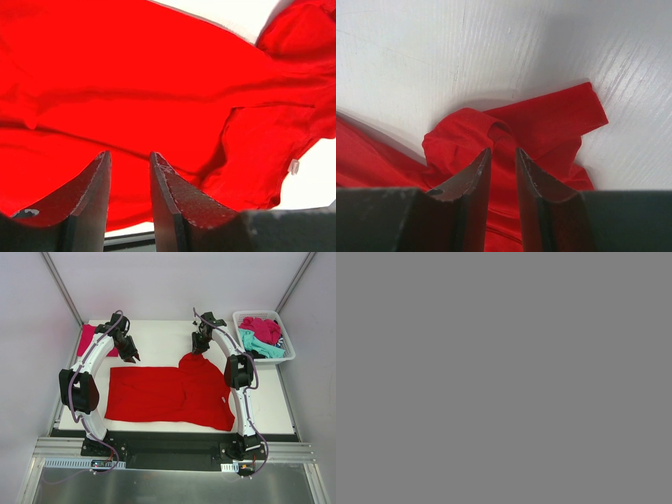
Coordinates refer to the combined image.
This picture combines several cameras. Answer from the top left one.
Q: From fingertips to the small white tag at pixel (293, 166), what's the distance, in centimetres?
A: about 43.6cm
